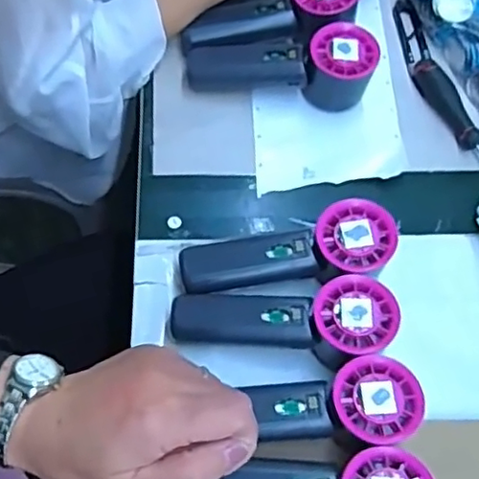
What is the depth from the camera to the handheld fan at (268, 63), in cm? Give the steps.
Edge pixels: (189, 85), (379, 50)
True size across the view ≈ 16.9 cm
Size in pixels = √((379 − 189)² + (85 − 50)²) = 193 px
Focal length ≈ 620 px
Depth = focal length × true size ÷ size in pixels = 620 × 16.9 ÷ 193 = 54.3 cm
